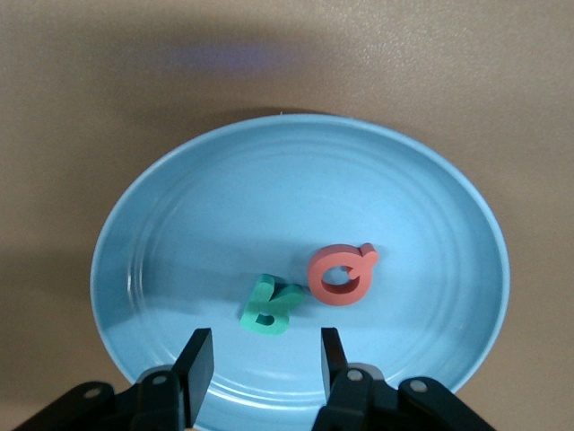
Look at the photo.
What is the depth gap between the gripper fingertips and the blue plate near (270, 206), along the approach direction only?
around 0.7 cm
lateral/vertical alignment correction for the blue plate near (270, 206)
right: 0.2 cm, then up: 6.4 cm
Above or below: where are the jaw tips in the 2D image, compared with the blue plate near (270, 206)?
below
